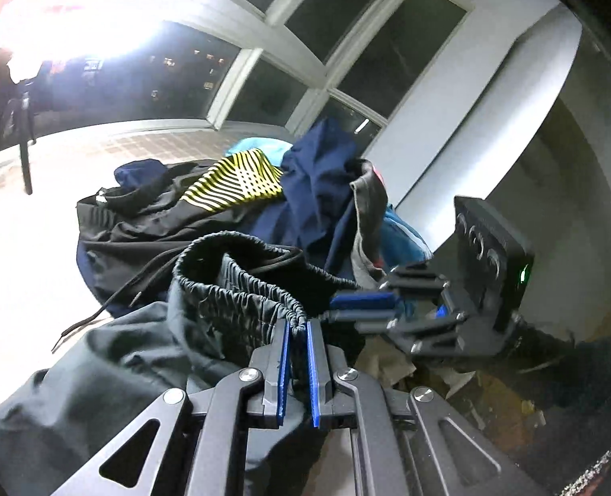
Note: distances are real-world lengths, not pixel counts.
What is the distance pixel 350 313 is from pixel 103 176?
0.47 metres

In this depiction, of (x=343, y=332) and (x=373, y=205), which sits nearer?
(x=343, y=332)

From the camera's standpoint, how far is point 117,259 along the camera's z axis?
21.1 centimetres

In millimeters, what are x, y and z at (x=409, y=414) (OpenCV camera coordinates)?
(33, 52, 60)

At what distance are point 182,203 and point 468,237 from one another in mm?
287

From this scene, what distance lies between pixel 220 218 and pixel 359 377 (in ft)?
0.74

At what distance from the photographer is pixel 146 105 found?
516 mm

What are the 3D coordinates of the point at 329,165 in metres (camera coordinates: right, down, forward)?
(0.027, -0.092, 0.264)

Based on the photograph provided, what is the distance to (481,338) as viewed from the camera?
0.452 ft

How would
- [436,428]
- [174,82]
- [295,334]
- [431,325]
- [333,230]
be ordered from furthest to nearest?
[174,82], [333,230], [431,325], [295,334], [436,428]

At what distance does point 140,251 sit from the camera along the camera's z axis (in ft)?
0.71

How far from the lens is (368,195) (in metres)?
0.26

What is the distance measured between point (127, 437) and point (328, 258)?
0.760 ft

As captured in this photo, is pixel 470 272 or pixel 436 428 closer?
pixel 436 428

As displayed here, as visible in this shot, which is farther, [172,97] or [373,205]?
[172,97]

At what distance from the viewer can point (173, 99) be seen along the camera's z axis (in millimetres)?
599

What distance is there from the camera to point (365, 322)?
7.01 inches

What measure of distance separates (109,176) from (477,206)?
0.54 meters

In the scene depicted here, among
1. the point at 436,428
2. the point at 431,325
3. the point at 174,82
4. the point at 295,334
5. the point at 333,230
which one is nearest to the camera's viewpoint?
the point at 436,428

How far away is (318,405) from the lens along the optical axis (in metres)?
0.07

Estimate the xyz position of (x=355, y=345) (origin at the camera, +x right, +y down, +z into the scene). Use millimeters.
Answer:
(39, 74, 175)

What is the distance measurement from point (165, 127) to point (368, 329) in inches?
29.12

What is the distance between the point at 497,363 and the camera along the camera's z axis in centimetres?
12.8
